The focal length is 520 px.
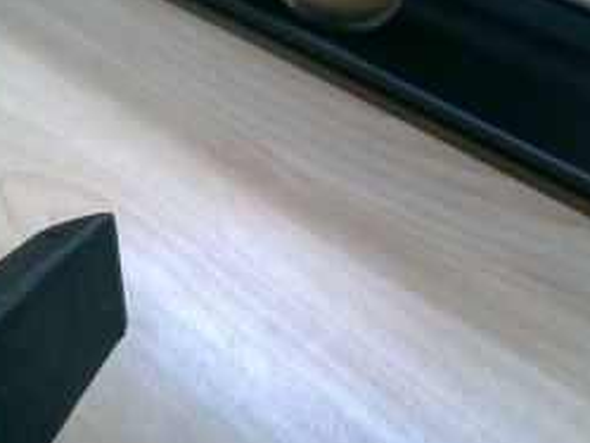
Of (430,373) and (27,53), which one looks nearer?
(430,373)

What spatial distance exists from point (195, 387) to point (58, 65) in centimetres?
9.4

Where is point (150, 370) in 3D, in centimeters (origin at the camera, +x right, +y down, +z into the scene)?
(-2.2, 2.3, 8.3)

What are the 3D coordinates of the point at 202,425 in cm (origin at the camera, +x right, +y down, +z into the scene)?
(-1.4, 3.0, 7.9)

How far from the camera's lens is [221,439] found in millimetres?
78

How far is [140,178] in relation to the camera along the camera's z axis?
0.362 ft

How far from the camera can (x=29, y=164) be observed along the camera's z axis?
10.7 cm

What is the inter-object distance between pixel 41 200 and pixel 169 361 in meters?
0.043

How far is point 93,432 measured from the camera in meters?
0.075

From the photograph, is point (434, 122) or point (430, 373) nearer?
point (430, 373)

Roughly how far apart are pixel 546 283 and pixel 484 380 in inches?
1.26

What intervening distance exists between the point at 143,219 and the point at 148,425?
40 mm

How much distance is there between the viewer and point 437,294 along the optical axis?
0.340 feet

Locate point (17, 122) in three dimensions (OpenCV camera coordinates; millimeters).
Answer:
(-61, -22, 115)

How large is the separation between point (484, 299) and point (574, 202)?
0.047m

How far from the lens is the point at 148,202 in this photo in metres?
0.106

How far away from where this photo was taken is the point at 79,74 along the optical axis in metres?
0.131

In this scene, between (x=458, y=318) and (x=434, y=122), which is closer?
(x=458, y=318)

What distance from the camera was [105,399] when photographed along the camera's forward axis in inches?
3.10

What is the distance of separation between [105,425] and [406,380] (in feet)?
0.158

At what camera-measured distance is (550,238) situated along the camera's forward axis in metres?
0.122
